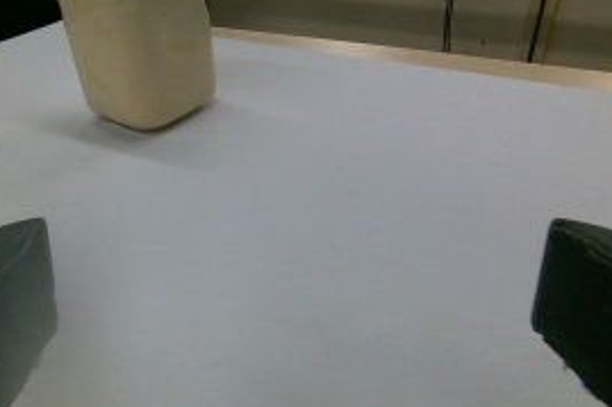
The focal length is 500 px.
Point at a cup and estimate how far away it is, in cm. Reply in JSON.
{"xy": [133, 3], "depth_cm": 29.9}
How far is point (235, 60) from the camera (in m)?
0.466
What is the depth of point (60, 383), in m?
0.184
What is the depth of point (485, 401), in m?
0.162
